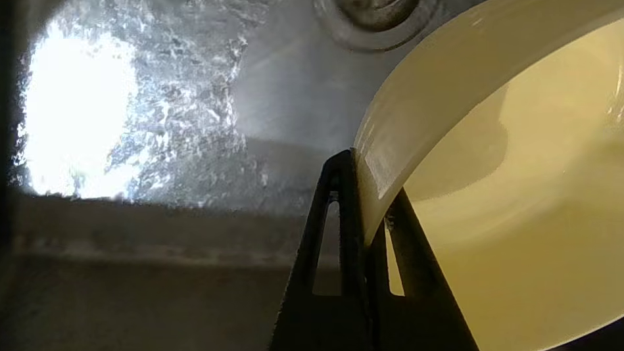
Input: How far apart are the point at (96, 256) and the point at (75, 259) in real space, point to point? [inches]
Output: It's about 0.6 in.
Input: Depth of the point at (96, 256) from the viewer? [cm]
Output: About 34.6 cm from the camera.
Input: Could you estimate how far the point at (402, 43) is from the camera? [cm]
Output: Close to 37.8 cm.
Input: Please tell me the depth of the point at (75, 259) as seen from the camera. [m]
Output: 0.339 m from the camera.
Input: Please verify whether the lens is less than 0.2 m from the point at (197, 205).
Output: no
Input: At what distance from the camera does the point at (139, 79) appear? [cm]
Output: The depth is 31.6 cm.
